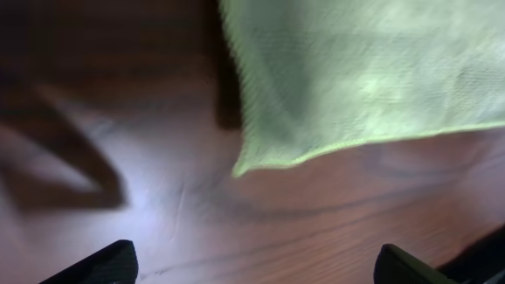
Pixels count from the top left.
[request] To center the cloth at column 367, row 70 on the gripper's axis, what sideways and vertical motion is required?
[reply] Right by 5.3 centimeters, up by 5.1 centimeters.
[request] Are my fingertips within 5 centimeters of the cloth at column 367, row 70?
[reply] No.
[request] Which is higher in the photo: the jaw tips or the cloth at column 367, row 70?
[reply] The cloth at column 367, row 70.
